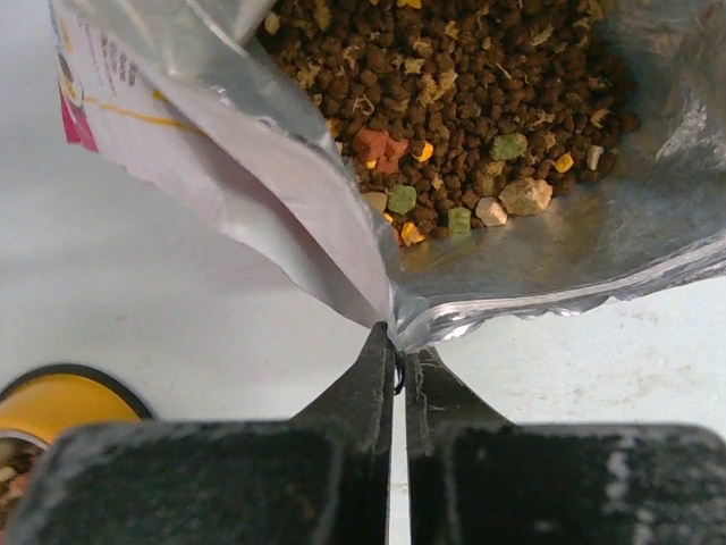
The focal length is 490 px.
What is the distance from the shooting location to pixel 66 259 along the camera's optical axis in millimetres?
408

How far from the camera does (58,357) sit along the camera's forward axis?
41.5 cm

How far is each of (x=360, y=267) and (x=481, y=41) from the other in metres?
0.13

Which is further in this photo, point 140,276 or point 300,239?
point 140,276

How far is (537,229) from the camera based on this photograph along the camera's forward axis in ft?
0.67

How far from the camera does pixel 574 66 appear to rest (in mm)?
202

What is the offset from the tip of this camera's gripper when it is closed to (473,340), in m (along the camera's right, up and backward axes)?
(0.056, -0.023, -0.144)

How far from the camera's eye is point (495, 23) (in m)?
0.20

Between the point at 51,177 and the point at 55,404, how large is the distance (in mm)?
177

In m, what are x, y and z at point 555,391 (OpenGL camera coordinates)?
(0.113, -0.070, -0.277)

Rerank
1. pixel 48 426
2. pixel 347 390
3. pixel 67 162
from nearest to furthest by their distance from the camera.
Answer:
1. pixel 347 390
2. pixel 48 426
3. pixel 67 162

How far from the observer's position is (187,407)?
37.1cm

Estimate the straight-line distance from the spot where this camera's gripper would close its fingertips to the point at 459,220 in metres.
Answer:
0.11

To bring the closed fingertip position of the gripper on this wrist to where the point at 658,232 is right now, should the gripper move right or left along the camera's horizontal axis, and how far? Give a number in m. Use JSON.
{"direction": "right", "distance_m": 0.088}

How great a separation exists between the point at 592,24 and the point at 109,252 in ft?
1.19

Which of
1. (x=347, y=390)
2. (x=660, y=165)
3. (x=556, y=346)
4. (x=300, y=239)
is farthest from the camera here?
(x=556, y=346)

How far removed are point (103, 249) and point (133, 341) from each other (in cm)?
7.5

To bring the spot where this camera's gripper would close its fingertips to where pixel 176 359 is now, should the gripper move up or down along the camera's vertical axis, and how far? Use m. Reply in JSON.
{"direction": "down", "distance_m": 0.046}

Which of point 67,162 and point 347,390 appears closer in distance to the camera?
point 347,390

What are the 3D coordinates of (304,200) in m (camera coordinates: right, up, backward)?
(-0.014, 0.018, -0.121)

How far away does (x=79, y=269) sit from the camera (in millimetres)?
404

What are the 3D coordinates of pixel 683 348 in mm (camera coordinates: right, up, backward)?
(177, -42, -251)

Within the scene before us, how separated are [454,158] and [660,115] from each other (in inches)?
3.53

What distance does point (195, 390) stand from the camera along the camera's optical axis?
368mm

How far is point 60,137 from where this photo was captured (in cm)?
40.6

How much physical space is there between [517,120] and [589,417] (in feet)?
0.57

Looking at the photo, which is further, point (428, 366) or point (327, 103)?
point (327, 103)
